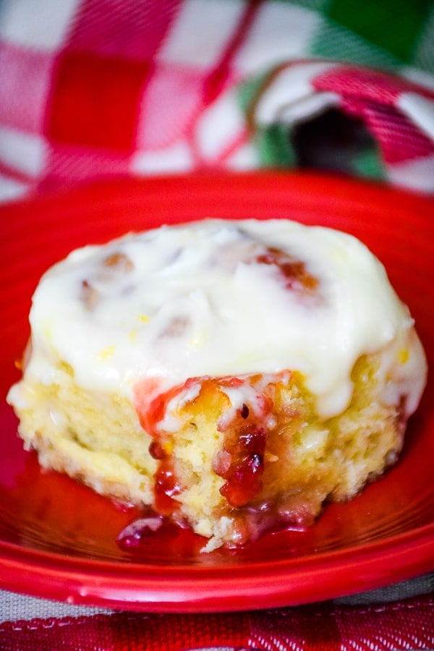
How much distance separates the camera from the white icing?
A. 25.1 cm
B. 54.5 cm

A.

Determine the physical width of the cranberry filling @ (242,464). (in cm)

0.9 cm.

Width of the cranberry orange sweet roll please.
A. 4.8 cm
B. 8.3 cm
C. 14.3 cm

B.

Figure out the length of the white icing.
A. 17.2 cm
B. 7.9 cm

B.

Checking: how far is the cranberry filling @ (242,464) from my camera right now?
A. 13.6 cm
B. 24.2 cm
C. 4.3 cm
D. 7.6 cm

B.

